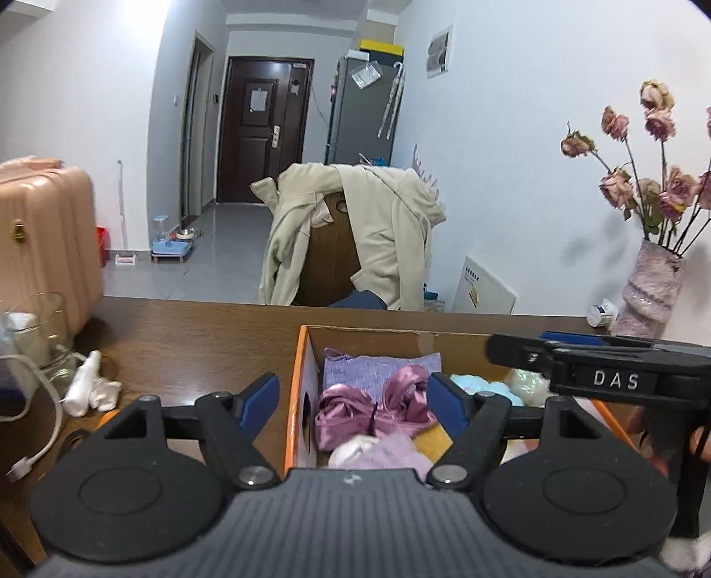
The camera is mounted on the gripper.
(1) Looking at this photo, is point (291,344) or the beige coat farther from where the picture was taken? Reply in plain English.
Solution: Of point (291,344) and the beige coat, the camera is farther from the beige coat.
(2) What's the camera depth reading for the cardboard box @ (297,391)? Reply in plain English.
Solution: The cardboard box @ (297,391) is at a depth of 263 mm.
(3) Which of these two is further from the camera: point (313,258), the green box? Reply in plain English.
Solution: I can't answer that: there isn't a green box in the photo.
(4) Give me the range from the camera to point (567,269). Reply in plain English.
Solution: The distance from the camera to point (567,269) comes out to 859 mm.
